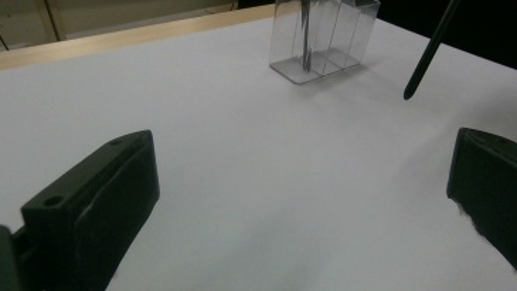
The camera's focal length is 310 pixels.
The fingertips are 11.2 cm off the table.
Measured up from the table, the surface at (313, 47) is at 4.6 cm.
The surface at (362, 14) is 7.4 cm above the table.
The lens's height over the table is 18.6 cm.
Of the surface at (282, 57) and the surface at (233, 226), the surface at (282, 57) is higher.
